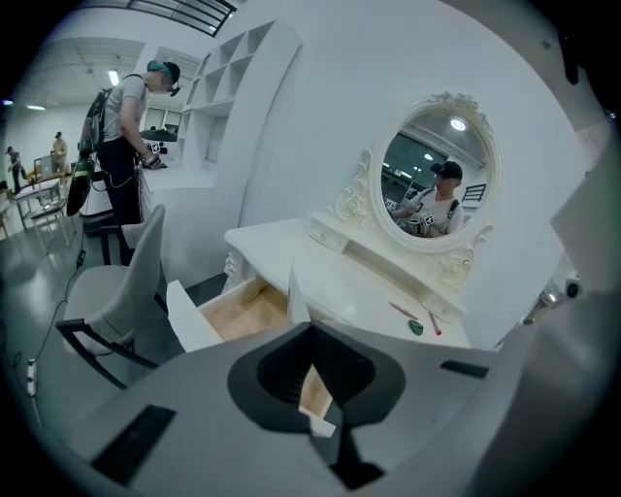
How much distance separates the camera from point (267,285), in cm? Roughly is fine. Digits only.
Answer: 47
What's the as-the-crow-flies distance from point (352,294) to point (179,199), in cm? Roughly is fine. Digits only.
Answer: 94
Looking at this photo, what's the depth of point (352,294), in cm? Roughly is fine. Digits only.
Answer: 38
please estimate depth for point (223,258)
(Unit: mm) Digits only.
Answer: 1141
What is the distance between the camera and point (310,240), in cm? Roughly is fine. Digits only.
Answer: 59
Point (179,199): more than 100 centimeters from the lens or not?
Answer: no
